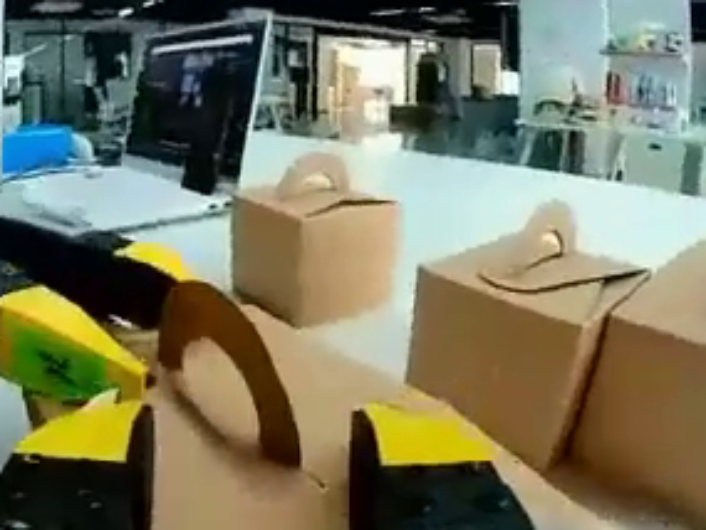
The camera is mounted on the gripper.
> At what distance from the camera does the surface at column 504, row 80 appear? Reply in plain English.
From where the picture was taken, the surface at column 504, row 80 is about 491.7 centimeters away.
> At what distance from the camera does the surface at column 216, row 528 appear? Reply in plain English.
From where the picture was taken, the surface at column 216, row 528 is about 9.6 centimeters away.
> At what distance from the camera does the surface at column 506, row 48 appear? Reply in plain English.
From where the picture was taken, the surface at column 506, row 48 is about 483.2 centimeters away.
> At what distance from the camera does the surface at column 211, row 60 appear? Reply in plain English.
From where the picture was taken, the surface at column 211, row 60 is about 68.9 centimeters away.
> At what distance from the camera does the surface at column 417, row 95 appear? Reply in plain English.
From where the picture was taken, the surface at column 417, row 95 is about 490.2 centimeters away.
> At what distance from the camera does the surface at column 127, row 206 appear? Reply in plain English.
From where the picture was taken, the surface at column 127, row 206 is about 61.7 centimeters away.
